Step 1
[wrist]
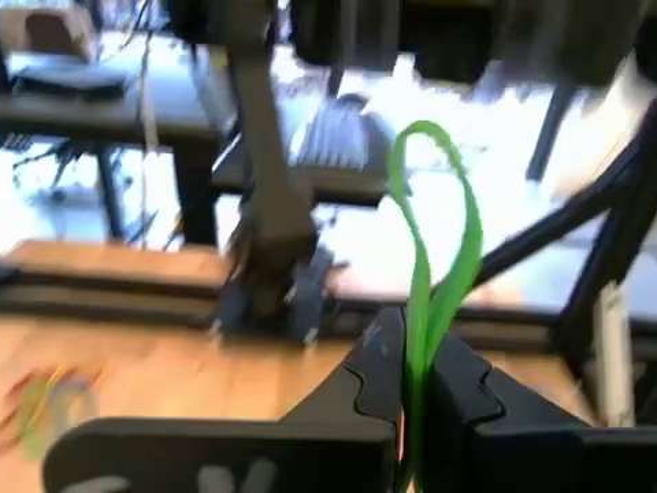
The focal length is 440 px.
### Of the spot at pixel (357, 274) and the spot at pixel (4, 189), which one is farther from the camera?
Between the spot at pixel (357, 274) and the spot at pixel (4, 189), the one that lies farther from the camera is the spot at pixel (4, 189).

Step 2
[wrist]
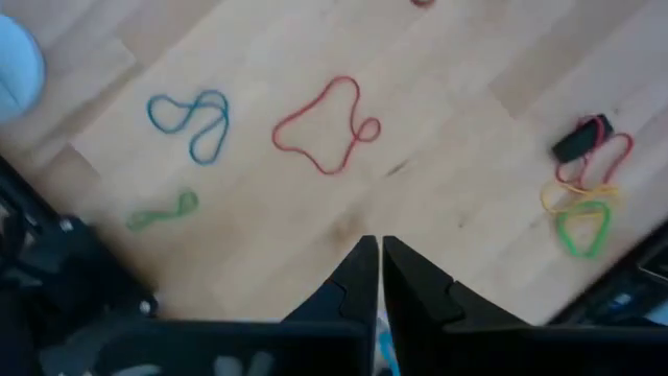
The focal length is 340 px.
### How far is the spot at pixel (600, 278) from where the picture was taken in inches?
The camera's distance to the spot at pixel (600, 278) comes out to 14.1 inches.

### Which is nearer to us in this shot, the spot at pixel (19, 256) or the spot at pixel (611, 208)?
Comparing the spot at pixel (19, 256) and the spot at pixel (611, 208), the smaller distance from the camera belongs to the spot at pixel (19, 256).

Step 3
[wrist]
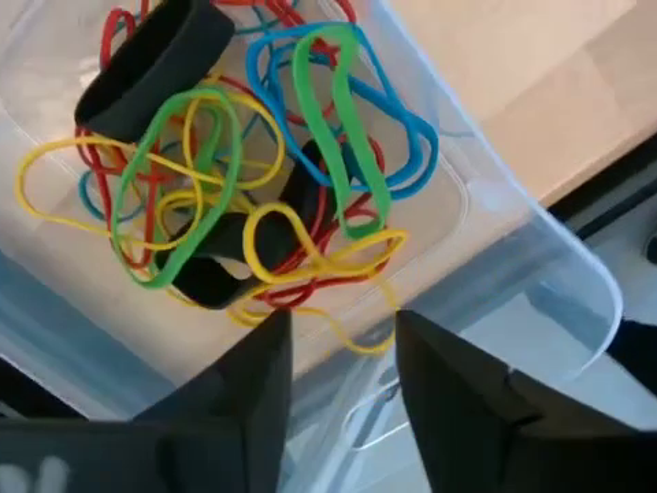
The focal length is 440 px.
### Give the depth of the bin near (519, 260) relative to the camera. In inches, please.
In camera coordinates, the bin near (519, 260) has a depth of 8.0 inches.

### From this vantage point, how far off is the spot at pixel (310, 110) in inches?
The spot at pixel (310, 110) appears at a camera distance of 5.4 inches.

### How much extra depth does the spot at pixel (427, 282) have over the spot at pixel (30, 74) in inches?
The spot at pixel (427, 282) is farther from the camera than the spot at pixel (30, 74) by 1.9 inches.

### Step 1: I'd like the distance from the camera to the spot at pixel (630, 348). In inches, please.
The estimated depth of the spot at pixel (630, 348) from the camera is 20.3 inches.

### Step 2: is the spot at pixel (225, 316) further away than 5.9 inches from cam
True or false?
true

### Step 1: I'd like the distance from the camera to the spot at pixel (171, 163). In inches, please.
The z-distance from the camera to the spot at pixel (171, 163) is 31.1 inches.

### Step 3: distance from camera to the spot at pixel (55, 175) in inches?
The spot at pixel (55, 175) has a depth from the camera of 6.8 inches.

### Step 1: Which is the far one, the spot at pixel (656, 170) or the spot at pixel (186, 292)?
From the camera's viewpoint, the farther of the spot at pixel (656, 170) and the spot at pixel (186, 292) is the spot at pixel (186, 292).

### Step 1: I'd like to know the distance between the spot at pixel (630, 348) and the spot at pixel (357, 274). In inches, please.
The spot at pixel (630, 348) and the spot at pixel (357, 274) sit about 14.0 inches from each other.

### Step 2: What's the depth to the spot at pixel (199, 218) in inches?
The z-distance from the camera to the spot at pixel (199, 218) is 13.4 inches.

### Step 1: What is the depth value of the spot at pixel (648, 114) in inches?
Along the camera's viewing axis, the spot at pixel (648, 114) is 14.7 inches out.

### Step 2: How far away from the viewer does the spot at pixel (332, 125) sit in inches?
The camera's distance to the spot at pixel (332, 125) comes out to 13.3 inches.

